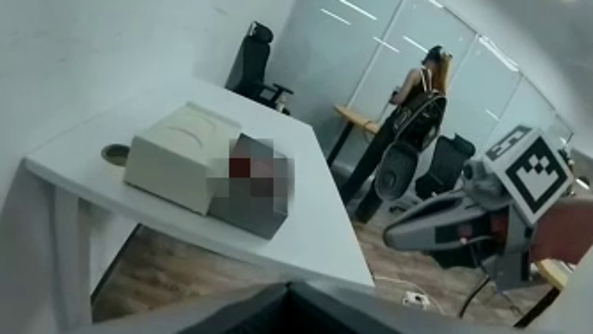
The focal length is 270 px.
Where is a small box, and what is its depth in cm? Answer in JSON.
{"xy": [178, 157], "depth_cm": 35.7}
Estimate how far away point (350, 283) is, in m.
0.402
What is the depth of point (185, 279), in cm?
105.0
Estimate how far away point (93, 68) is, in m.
0.403
